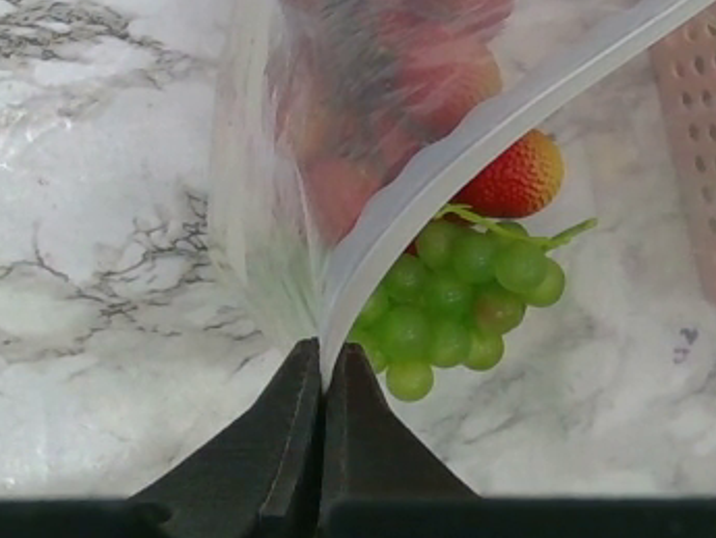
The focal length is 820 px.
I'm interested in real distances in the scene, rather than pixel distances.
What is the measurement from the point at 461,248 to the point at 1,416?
0.204 meters

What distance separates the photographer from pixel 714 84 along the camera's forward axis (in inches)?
13.36

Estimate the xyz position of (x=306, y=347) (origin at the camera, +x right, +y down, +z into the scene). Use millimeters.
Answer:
(-9, 13, 138)

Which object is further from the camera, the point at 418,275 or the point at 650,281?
the point at 650,281

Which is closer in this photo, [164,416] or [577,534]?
[577,534]

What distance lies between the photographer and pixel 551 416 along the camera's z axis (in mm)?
398

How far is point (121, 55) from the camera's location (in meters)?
0.333

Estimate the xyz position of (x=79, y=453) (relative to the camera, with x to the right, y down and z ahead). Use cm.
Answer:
(-11.9, 7.9, 35.1)

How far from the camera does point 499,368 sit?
1.275ft

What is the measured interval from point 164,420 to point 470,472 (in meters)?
0.146

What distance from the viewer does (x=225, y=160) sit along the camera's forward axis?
0.343 meters

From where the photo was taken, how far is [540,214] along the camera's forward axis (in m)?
0.382

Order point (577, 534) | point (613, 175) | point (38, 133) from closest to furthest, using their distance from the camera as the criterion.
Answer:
1. point (577, 534)
2. point (38, 133)
3. point (613, 175)

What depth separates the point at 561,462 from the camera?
40.3 centimetres

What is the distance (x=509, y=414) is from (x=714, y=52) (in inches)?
7.34

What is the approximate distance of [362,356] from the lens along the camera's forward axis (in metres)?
0.135

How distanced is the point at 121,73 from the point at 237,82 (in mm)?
47

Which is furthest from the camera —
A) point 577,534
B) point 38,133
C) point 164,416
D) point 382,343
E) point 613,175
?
point 613,175

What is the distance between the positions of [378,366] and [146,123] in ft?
0.459

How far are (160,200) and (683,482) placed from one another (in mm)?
299

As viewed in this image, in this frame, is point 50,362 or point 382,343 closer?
point 382,343

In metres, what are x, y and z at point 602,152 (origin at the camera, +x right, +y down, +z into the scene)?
(0.117, -0.056, 0.385)

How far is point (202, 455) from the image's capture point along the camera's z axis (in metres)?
0.092
